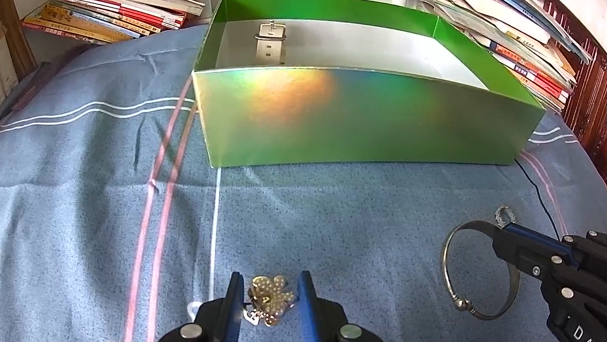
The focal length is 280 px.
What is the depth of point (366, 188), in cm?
17.2
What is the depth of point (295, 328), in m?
0.125
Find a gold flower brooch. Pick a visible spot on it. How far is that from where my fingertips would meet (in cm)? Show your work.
Where the fingertips would meet: pixel (268, 281), depth ~ 13.1 cm
Gold flower brooch: pixel (270, 300), depth ~ 12.6 cm
Ahead = object depth - fingertip depth = 12.6 - 13.1 = -0.5 cm
Right of the fingertips ~ 0.1 cm
Down from the fingertips ~ 0.8 cm
Total distance = sqrt(ahead**2 + right**2 + down**2) = sqrt((-0.5)**2 + 0.1**2 + 0.8**2) = 0.9 cm
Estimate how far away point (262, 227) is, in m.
0.158
